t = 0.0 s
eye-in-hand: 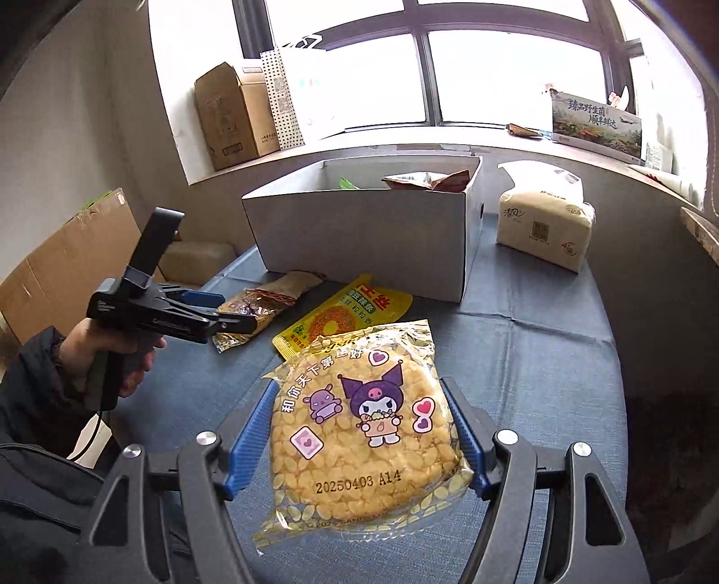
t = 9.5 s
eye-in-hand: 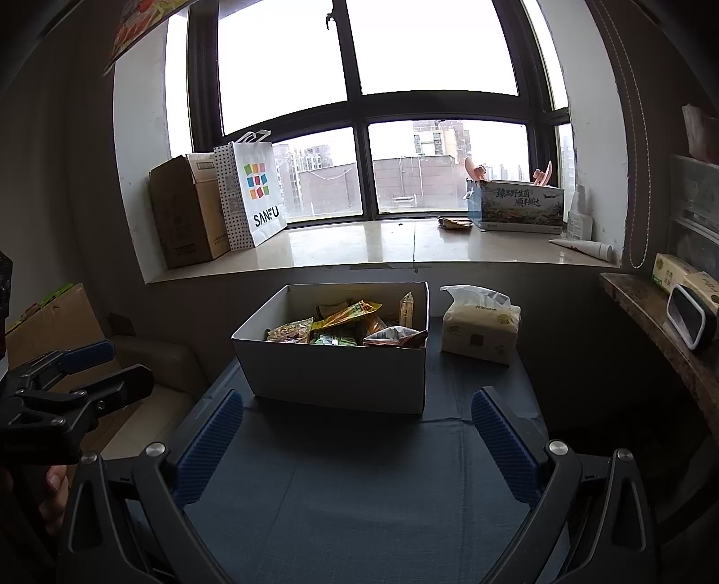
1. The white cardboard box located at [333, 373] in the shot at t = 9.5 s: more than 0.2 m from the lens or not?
Yes
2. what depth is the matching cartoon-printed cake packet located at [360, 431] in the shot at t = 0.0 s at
It's roughly 0.088 m from the lens.
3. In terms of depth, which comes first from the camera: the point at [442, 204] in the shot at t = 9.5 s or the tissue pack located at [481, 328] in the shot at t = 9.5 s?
That would be the tissue pack located at [481, 328] in the shot at t = 9.5 s.
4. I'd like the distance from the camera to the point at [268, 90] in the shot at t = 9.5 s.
About 0.905 m.
